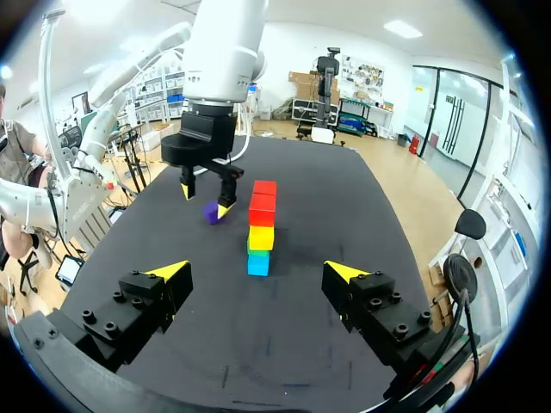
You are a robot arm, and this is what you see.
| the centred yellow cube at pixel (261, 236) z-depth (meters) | 0.227 |
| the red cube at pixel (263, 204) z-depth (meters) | 0.221 |
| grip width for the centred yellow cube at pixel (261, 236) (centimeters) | 3.2 |
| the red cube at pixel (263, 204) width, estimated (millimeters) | 30 |
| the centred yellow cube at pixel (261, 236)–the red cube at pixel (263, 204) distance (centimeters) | 4.1 |
